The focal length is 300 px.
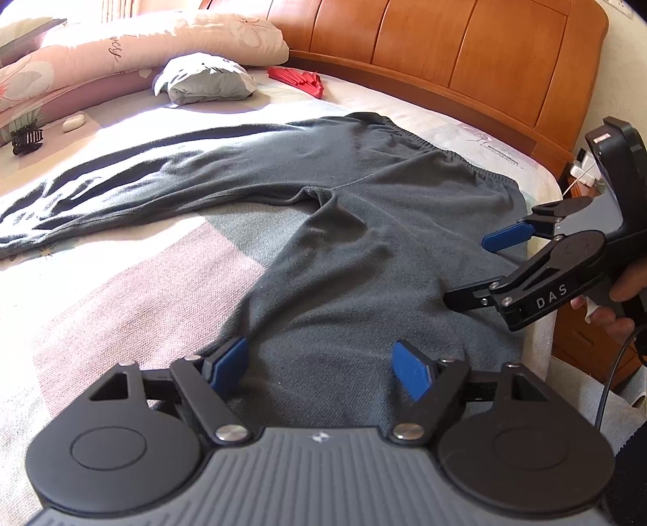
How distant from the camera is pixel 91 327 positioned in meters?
0.149

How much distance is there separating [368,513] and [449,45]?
0.926 metres

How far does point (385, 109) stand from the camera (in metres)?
0.584

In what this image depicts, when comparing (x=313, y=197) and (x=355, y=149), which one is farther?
(x=355, y=149)

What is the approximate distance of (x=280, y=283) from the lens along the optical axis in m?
0.185

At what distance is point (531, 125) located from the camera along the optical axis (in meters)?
0.555

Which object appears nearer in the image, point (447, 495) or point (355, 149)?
point (447, 495)

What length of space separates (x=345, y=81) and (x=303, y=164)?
2.191 feet

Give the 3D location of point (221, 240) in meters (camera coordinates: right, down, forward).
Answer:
(-0.075, -0.024, 0.220)

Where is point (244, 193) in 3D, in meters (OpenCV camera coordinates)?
(-0.066, -0.069, 0.251)

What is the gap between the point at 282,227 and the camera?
240 millimetres

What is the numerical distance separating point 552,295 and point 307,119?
0.417 meters

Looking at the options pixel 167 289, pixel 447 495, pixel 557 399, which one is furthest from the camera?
pixel 167 289

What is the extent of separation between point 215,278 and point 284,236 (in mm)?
64

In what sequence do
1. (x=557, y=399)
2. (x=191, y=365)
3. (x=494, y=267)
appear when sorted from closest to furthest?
(x=557, y=399)
(x=191, y=365)
(x=494, y=267)

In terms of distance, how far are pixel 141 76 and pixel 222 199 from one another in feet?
2.110

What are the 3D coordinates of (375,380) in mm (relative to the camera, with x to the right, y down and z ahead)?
(29, 56, 149)

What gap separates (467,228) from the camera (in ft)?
0.938

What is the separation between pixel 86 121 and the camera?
41.0cm

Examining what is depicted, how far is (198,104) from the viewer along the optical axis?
18.36 inches

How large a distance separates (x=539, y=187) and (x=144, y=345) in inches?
24.22

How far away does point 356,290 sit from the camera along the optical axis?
20.0 centimetres
